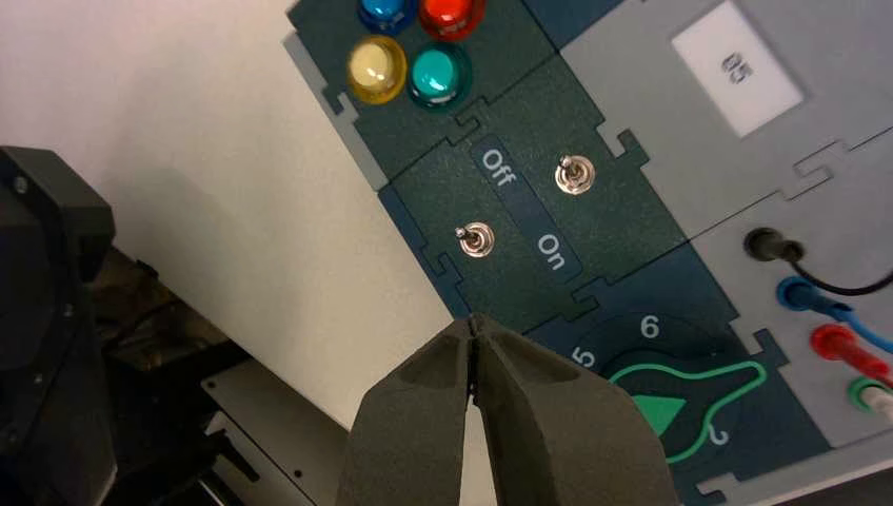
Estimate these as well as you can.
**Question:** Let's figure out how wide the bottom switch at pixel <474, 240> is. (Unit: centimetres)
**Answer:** 1.7 cm

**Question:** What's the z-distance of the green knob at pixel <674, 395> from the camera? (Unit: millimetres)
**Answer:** 179 mm

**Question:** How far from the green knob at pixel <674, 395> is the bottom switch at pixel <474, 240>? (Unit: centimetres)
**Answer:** 10.9 cm

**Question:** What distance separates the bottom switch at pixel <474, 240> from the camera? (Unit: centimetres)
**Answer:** 22.1 cm

